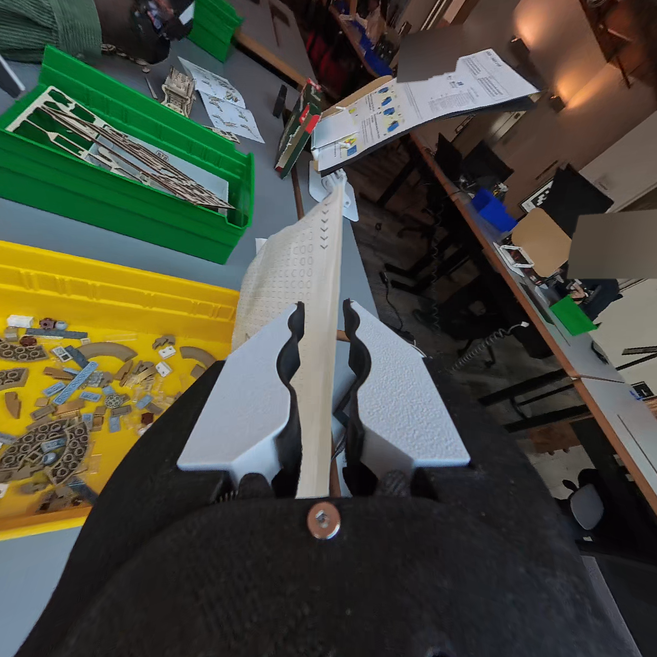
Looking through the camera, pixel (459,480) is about 2.4 in away.
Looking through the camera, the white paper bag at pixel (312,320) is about 7.9 in away.
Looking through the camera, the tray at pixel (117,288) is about 11.0 in away.
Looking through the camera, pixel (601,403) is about 44.1 in away.
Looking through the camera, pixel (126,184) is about 12.8 in away.
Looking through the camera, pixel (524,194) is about 191.6 in away.
